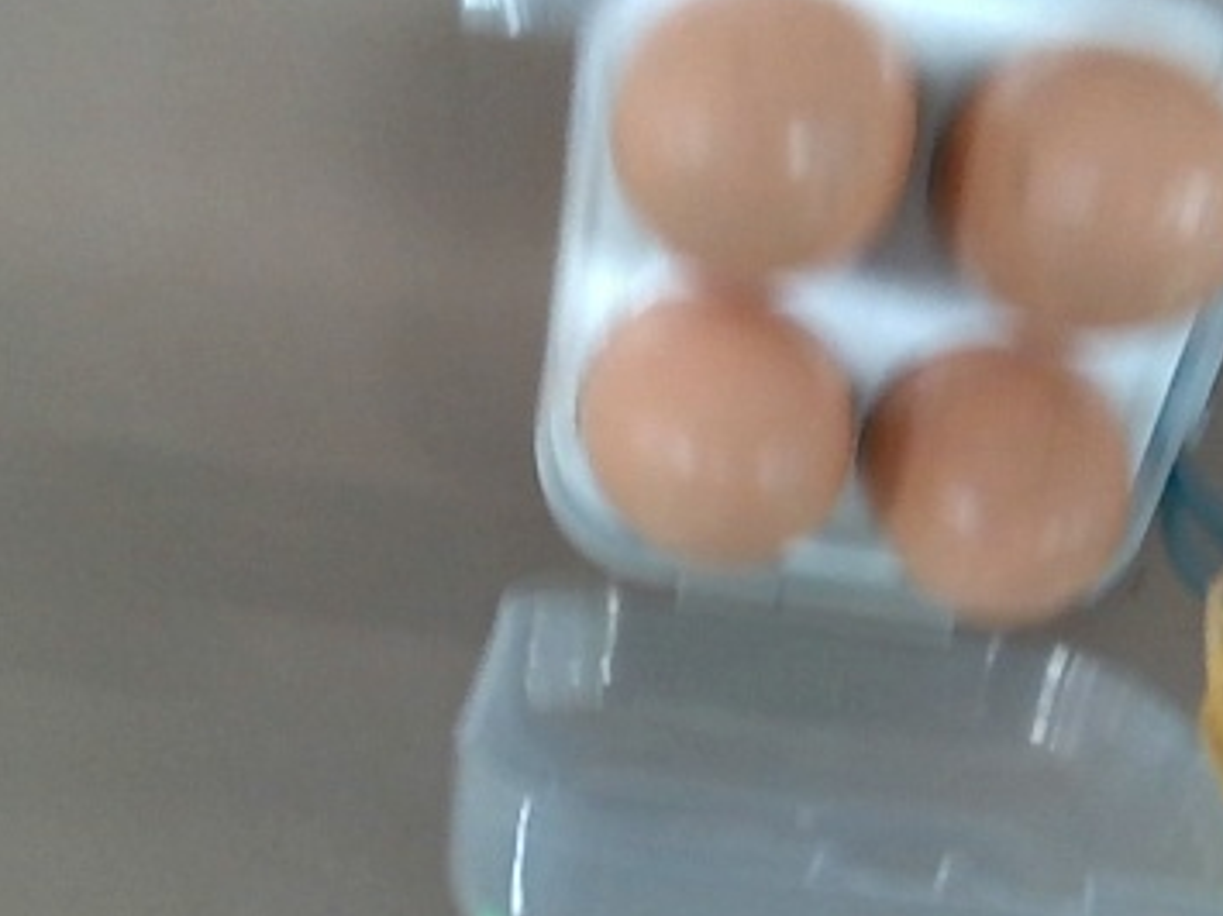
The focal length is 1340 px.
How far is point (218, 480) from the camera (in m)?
0.25
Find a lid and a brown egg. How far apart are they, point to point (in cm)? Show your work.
Lid: at (756, 828), depth: about 19.3 cm
Brown egg: at (763, 105), depth: about 17.7 cm
Gap in the image plane: about 9.9 cm
Depth gap = 19.3 - 17.7 = 1.6 cm
Total distance = sqrt(gap in the image plane^2 + depth gap^2) = sqrt(9.9^2 + 1.6^2) = 10.0 cm
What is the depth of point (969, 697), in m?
0.24
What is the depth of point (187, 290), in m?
0.23
